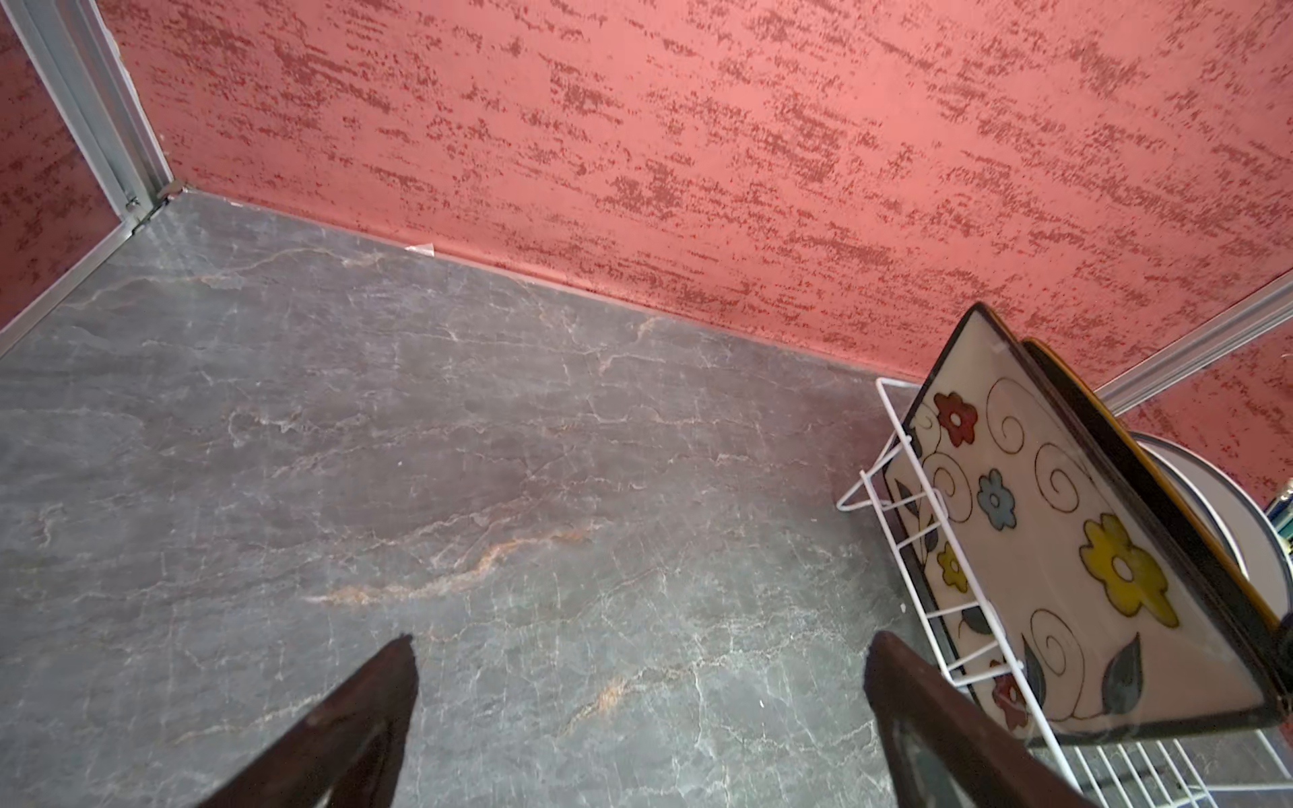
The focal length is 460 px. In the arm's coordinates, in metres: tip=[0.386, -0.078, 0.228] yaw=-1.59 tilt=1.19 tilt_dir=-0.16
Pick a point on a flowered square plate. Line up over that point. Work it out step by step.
Flowered square plate: at (1138, 629)
Where the gripper would land: (510, 760)
Error right in the image ≈ 0.261 m
Error up in the image ≈ 0.036 m
Image right, in the arm's axes = (cos(yaw), sin(yaw)) = (cos(-1.59), sin(-1.59)) = (-0.019, -1.000)
Image up, in the arm's axes = (-sin(yaw), cos(yaw)) = (1.000, -0.019)
Move = error right * image right + error up * image up = 0.261 * (-0.019, -1.000) + 0.036 * (1.000, -0.019) = (0.031, -0.262) m
Target = tip + move = (0.386, -0.078) + (0.031, -0.262) = (0.417, -0.340) m
Distance to move = sqrt(0.031^2 + (-0.262)^2) = 0.264 m
Lined up already (within 0.02 m)? 0.264 >= 0.02, so no
